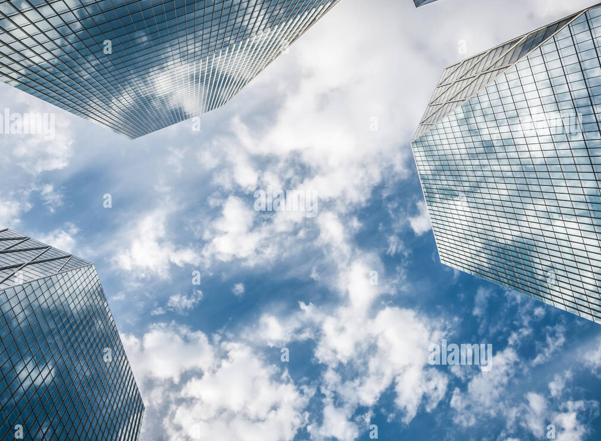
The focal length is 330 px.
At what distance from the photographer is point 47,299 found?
4559 cm

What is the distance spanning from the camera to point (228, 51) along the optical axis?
2337 inches

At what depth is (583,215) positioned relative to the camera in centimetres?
5306

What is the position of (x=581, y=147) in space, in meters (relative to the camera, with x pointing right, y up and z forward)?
(38.53, 9.92, 47.71)

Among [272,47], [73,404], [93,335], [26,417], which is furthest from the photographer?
[272,47]

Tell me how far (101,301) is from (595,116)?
291 feet

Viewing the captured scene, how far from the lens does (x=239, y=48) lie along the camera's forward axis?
60.3 meters

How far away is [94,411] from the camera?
51395 mm

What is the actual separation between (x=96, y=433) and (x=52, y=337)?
19.2 meters

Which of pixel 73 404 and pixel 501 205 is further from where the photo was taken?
pixel 501 205

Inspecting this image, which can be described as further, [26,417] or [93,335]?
[93,335]

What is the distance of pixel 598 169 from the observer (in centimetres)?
4731

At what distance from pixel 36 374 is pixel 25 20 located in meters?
38.7

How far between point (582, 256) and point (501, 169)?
19292 millimetres

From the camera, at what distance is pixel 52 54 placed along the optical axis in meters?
36.3

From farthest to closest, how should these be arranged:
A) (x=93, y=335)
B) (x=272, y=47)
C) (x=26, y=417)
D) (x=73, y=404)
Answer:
(x=272, y=47)
(x=93, y=335)
(x=73, y=404)
(x=26, y=417)

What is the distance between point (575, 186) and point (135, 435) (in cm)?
9835

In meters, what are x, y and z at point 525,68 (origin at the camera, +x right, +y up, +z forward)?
(31.76, 21.41, 49.15)

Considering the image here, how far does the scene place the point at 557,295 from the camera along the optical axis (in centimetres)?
6671

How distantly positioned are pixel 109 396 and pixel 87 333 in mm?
12721

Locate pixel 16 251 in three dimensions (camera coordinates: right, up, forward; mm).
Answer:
(-48470, -5293, 53918)

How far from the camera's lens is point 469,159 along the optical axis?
222 feet

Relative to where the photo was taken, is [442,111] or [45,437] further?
[442,111]
